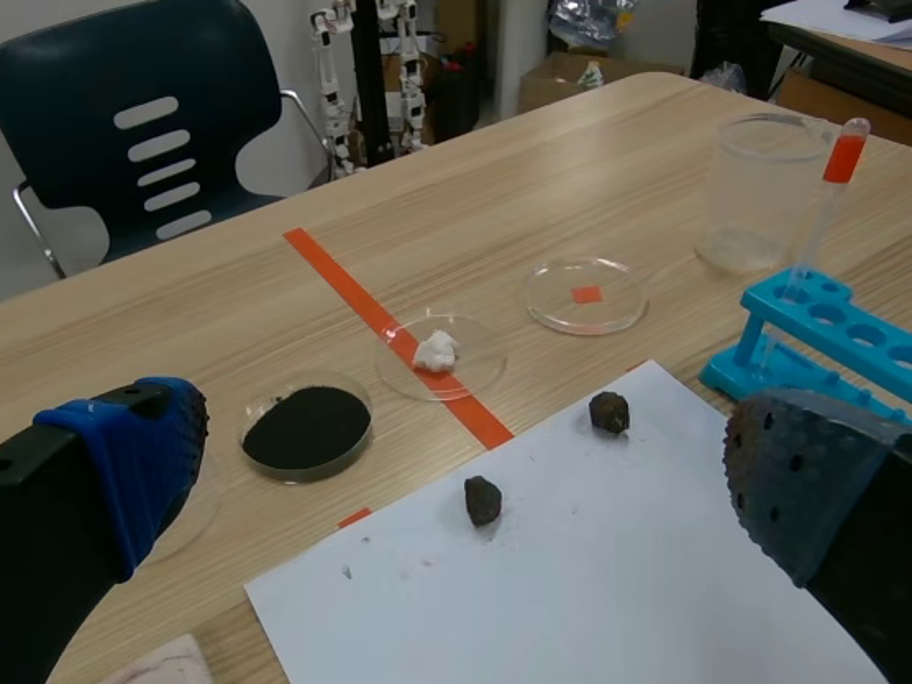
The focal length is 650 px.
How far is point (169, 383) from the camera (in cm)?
10.7
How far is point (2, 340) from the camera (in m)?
0.523
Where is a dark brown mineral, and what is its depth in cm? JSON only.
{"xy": [483, 499], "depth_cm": 34.9}
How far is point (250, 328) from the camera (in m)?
0.504
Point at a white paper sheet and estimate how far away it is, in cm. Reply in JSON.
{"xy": [611, 640], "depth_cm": 30.5}
